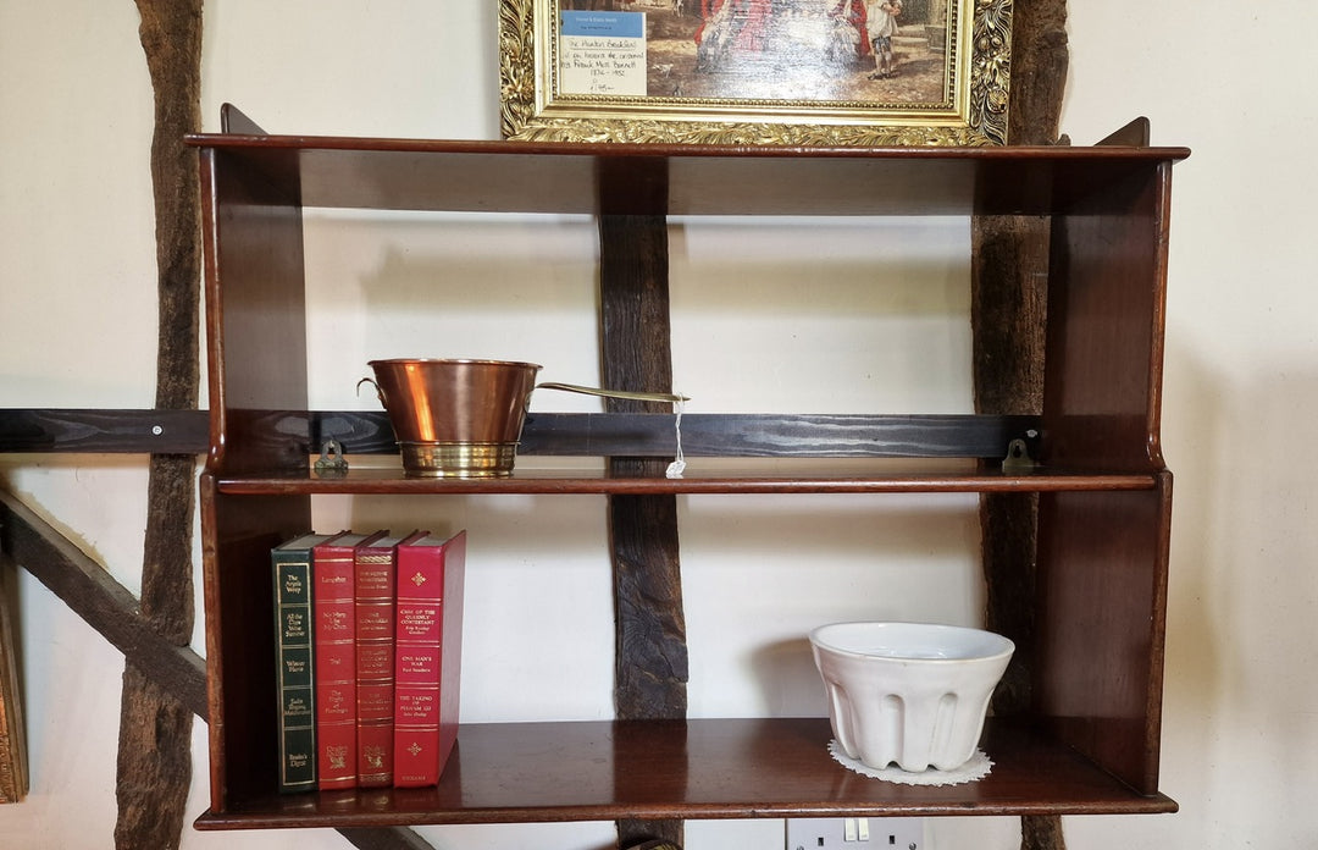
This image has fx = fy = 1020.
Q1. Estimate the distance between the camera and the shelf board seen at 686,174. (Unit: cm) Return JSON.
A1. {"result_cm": 84}

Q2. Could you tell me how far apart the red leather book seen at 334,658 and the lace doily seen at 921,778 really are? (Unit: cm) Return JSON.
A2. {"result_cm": 48}

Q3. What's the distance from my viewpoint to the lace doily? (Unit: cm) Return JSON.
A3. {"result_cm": 83}

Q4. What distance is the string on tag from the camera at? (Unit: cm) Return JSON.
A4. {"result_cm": 89}

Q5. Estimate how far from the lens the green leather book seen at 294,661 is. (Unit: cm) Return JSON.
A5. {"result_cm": 81}

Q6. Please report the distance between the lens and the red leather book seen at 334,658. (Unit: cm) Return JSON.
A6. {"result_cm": 82}

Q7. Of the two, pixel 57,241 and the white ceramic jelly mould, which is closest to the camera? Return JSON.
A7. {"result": "white ceramic jelly mould"}

